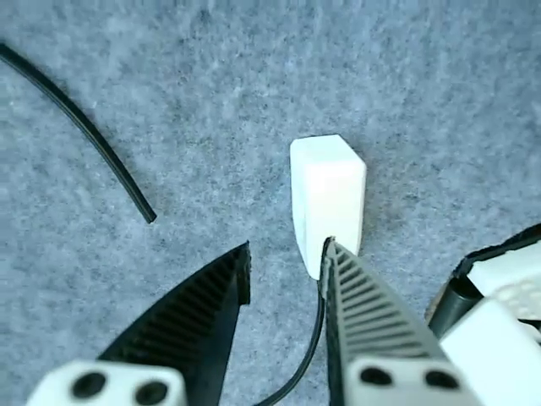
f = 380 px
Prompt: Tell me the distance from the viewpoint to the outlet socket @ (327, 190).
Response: Roughly 12.5 centimetres.

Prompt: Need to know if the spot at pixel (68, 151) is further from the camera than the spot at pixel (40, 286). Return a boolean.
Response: false

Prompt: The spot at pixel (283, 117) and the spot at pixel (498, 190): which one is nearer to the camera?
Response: Going with the spot at pixel (283, 117).

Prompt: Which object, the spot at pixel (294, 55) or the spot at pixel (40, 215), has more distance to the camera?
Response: The spot at pixel (40, 215) is further.

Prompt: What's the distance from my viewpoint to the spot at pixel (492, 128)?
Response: Looks like 14.7 centimetres.

